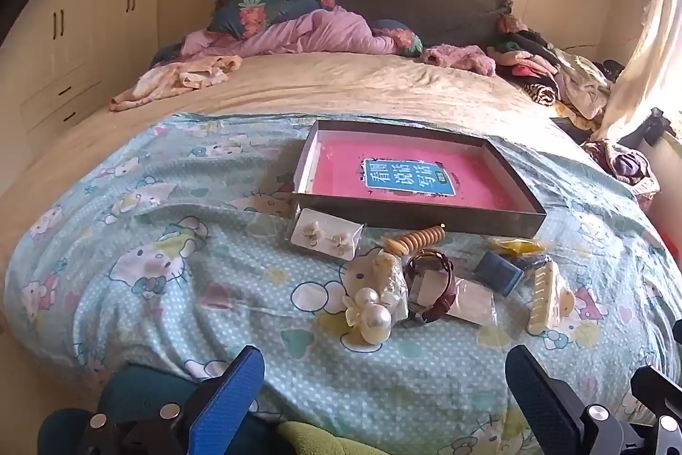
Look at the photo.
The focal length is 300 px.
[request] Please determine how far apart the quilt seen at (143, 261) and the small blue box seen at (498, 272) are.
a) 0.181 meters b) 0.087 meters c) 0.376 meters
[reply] c
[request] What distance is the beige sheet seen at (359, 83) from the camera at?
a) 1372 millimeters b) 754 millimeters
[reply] b
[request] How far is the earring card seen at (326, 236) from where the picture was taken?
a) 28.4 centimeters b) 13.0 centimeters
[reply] a
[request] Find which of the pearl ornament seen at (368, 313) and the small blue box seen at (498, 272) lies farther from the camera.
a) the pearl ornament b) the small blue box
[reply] b
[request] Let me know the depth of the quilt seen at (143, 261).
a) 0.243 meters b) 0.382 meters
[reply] a
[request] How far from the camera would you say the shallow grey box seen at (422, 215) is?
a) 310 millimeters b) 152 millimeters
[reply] a
